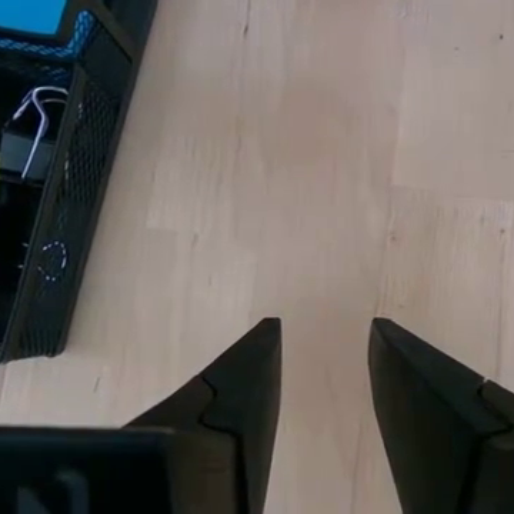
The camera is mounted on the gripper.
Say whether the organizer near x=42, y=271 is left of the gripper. yes
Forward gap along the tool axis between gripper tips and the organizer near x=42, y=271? 5.4 cm
